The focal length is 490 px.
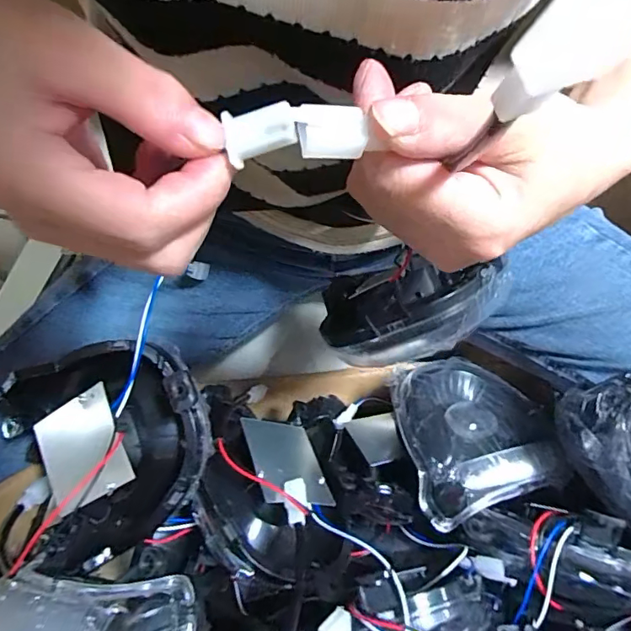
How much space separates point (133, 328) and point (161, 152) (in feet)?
0.814

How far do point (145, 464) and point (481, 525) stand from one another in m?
0.234

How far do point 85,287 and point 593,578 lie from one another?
0.408 meters

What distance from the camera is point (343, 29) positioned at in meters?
0.168

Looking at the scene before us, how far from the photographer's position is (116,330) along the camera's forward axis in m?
0.378

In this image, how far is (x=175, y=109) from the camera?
0.432 feet

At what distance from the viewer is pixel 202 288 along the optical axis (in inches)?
16.21

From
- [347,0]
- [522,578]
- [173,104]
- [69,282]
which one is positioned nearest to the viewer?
[173,104]

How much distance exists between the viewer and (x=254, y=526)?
1.094 ft

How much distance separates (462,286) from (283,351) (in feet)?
0.883

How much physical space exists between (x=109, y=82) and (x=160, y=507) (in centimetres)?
24.7

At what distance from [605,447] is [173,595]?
26.3 centimetres

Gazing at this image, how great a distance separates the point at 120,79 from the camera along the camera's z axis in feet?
0.423

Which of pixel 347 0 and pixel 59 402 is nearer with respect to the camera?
pixel 347 0

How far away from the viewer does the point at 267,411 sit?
478 millimetres

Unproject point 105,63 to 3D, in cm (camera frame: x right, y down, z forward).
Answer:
(-5.6, -6.8, 12.8)

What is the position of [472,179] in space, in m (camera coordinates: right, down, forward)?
(0.049, -0.042, 0.148)

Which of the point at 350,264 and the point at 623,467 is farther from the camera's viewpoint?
the point at 350,264

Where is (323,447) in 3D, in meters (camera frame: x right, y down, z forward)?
(0.007, 0.111, 0.415)

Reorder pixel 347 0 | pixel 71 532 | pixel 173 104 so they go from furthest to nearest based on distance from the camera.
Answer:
1. pixel 71 532
2. pixel 347 0
3. pixel 173 104

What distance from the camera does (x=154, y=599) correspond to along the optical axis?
0.230 meters

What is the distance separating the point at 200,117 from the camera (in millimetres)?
134
